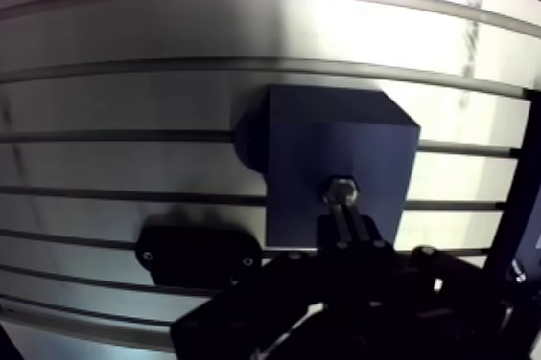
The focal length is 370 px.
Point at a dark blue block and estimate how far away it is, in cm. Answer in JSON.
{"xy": [343, 134], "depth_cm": 17.1}
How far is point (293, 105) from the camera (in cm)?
18.6
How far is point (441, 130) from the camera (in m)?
0.242
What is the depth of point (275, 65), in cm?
22.8
